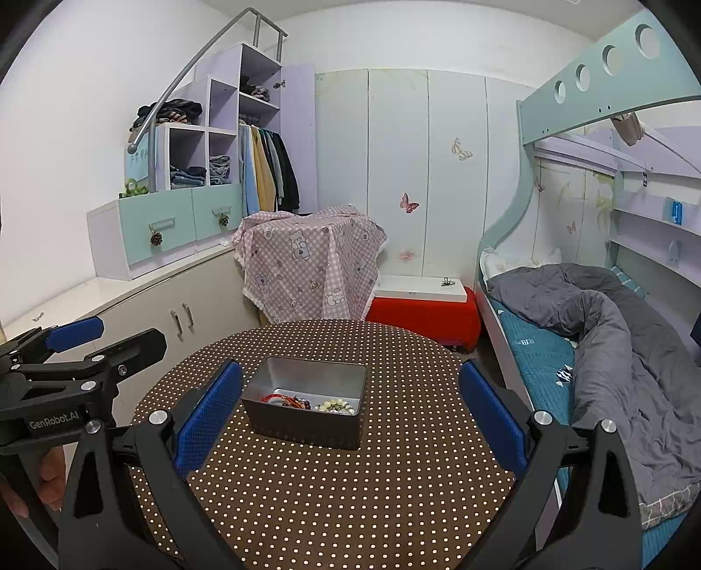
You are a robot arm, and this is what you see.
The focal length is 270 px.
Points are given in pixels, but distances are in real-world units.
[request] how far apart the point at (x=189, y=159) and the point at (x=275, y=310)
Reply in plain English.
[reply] Roughly 0.88 m.
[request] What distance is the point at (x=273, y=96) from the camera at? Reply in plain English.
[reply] I'd estimate 1.49 m.
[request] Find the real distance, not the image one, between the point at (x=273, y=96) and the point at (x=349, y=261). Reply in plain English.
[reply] Roughly 1.32 m.
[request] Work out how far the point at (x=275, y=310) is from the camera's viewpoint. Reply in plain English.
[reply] The camera is 1.30 m from the point at (x=275, y=310).
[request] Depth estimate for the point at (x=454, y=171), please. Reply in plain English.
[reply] Maybe 1.53 m.
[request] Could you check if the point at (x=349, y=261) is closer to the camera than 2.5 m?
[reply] Yes
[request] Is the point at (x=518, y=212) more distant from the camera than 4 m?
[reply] No
